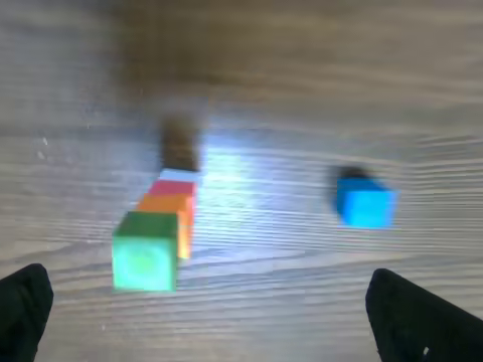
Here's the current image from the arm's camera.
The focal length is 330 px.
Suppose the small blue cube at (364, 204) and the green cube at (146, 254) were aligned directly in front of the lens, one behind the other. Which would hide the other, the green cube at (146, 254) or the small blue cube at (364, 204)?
The green cube
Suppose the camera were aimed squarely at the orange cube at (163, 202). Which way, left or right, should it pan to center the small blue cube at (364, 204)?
Right
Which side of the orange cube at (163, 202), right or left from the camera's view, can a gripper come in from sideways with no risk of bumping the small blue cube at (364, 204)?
Left
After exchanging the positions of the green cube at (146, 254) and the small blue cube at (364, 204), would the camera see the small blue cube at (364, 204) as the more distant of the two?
No
